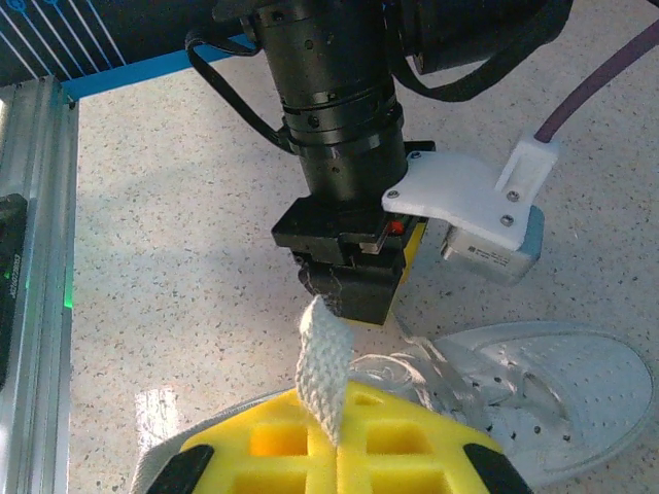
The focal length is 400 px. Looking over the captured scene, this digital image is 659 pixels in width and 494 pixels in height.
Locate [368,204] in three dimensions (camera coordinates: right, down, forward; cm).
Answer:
(1.9, -2.4, 20.7)

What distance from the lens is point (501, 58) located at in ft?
0.508

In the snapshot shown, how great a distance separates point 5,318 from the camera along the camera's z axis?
333 mm

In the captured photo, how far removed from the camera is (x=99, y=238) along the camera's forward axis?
374 millimetres

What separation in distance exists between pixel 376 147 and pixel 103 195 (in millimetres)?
329

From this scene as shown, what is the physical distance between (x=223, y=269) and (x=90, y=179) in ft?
0.645

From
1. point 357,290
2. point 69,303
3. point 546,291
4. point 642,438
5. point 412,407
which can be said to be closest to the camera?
point 412,407

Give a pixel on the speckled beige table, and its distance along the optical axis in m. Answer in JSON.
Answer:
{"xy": [155, 237], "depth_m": 0.369}

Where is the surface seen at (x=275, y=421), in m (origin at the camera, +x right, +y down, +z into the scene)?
(-0.010, 0.030, 0.071)

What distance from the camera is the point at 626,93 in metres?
0.411

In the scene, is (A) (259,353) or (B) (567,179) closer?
(A) (259,353)

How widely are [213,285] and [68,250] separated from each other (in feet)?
0.500

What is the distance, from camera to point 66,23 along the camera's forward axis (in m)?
0.484

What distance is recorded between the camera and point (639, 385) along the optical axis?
23.0cm

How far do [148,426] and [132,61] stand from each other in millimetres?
483

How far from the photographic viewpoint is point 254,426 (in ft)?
0.230

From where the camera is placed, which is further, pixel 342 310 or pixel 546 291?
pixel 546 291

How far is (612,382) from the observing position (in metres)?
0.224

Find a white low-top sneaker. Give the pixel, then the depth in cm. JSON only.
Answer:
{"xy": [561, 395], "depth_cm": 21.0}
